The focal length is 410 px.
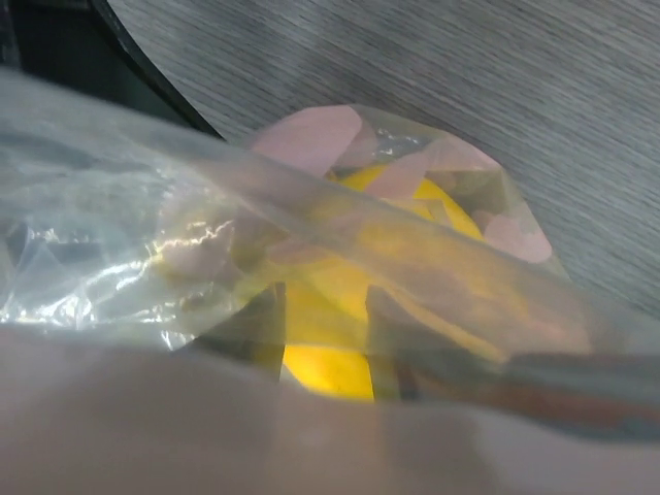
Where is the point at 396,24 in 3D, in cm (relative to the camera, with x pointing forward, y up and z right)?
(17.1, 9.5, 2.8)

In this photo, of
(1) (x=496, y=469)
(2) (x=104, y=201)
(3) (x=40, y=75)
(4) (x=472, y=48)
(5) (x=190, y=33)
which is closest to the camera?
(1) (x=496, y=469)

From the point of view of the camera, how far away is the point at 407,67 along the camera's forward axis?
0.574 feet

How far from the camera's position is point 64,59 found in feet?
0.321

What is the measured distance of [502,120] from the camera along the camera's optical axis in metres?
0.173

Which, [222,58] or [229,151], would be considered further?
[222,58]

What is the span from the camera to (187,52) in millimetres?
193

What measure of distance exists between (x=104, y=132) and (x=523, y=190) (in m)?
0.165

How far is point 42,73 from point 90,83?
0.012 metres

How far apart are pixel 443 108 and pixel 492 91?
0.068ft

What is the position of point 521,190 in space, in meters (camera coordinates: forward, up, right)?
(0.180, 0.025, 0.085)

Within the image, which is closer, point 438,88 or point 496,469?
point 496,469

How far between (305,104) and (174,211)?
85mm

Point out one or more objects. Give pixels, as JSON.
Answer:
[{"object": "banana", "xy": [325, 371]}, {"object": "bag film", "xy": [155, 227]}]

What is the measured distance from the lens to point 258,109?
195mm

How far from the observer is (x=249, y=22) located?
18.3 cm

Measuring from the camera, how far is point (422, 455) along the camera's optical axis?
6.4 centimetres

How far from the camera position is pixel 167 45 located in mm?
195
